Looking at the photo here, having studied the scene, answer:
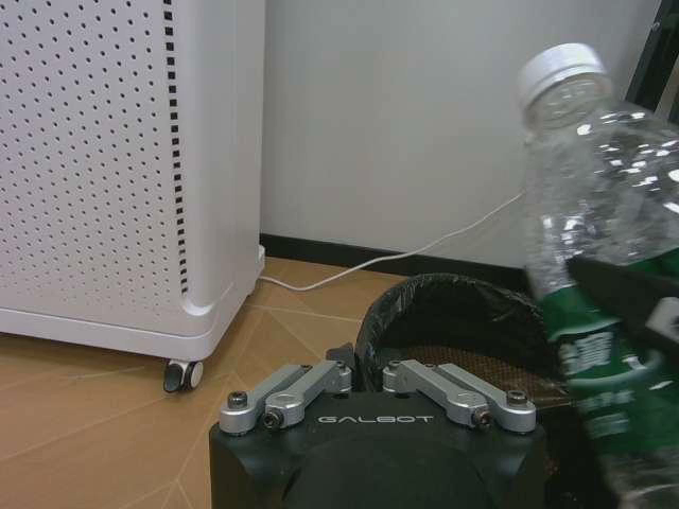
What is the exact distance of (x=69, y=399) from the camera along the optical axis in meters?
0.58

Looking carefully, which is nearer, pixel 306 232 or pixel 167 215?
pixel 167 215

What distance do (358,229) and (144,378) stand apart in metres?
0.57

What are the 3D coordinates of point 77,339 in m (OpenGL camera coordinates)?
(-0.380, -0.113, -0.597)

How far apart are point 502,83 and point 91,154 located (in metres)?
0.75

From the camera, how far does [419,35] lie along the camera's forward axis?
824 mm

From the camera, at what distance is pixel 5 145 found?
0.49 meters

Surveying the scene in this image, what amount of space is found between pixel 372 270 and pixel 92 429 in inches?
26.49

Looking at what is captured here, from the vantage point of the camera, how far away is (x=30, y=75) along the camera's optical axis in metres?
0.45

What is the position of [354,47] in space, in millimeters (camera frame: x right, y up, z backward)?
(26, 436, -845)

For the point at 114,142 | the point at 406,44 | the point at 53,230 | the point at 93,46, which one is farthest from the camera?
the point at 406,44

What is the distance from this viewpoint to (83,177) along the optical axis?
1.622ft

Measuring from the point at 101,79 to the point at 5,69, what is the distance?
0.11m

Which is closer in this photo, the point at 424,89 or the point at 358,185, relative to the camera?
the point at 424,89

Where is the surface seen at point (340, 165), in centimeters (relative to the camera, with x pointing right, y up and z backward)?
(-0.4, 21.7, -95.2)

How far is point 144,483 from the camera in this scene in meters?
0.48

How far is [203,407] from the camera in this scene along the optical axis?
0.60 metres

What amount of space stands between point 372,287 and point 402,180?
0.25 m

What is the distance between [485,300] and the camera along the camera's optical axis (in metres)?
0.29

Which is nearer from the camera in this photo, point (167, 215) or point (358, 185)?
point (167, 215)

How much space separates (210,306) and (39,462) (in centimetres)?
26.4

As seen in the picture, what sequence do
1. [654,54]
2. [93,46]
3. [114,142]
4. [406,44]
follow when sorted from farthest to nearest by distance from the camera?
[406,44] → [654,54] → [114,142] → [93,46]

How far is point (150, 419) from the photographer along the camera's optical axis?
56.7cm
